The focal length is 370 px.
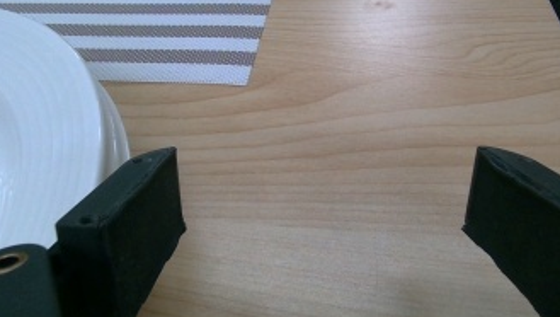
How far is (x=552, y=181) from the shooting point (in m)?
0.072

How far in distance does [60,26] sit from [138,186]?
209 millimetres

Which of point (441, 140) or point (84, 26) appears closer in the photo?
point (441, 140)

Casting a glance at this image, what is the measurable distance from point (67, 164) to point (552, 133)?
0.609 feet

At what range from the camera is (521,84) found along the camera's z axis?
17.2 cm

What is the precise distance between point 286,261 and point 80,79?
9.3 centimetres

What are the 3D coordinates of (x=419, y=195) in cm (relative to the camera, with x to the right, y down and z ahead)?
(5.6, 1.4, 14.5)

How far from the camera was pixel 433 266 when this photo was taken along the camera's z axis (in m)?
0.130

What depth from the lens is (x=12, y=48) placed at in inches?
5.39

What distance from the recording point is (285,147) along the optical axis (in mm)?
165

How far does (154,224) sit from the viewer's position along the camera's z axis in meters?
0.082

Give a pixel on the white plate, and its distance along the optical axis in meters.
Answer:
(9, 135), 0.127 meters

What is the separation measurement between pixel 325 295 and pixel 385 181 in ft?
0.170

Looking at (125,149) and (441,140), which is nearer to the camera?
(125,149)

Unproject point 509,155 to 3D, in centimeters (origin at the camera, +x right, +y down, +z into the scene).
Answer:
(5.3, -0.1, 8.4)

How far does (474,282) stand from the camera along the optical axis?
12.5cm

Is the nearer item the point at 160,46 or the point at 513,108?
the point at 513,108

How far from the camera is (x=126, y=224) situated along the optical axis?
0.233 ft
